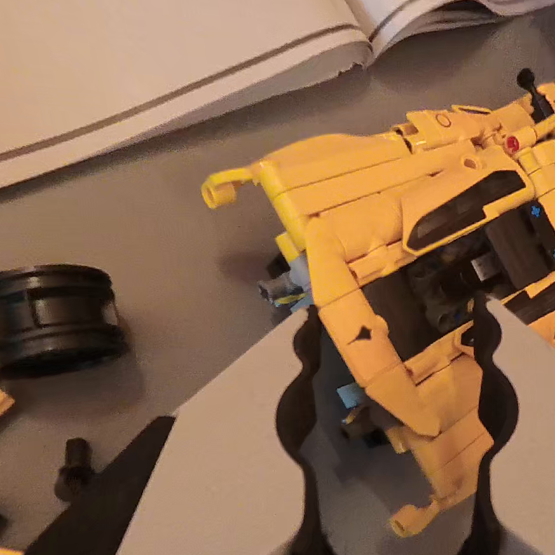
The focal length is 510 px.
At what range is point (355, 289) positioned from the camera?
140 millimetres

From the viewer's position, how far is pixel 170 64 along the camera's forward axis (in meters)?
0.196

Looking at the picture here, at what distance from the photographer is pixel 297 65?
20.7 centimetres

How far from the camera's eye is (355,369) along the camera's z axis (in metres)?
0.133

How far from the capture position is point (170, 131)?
19.9 cm

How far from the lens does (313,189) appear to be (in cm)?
14.9
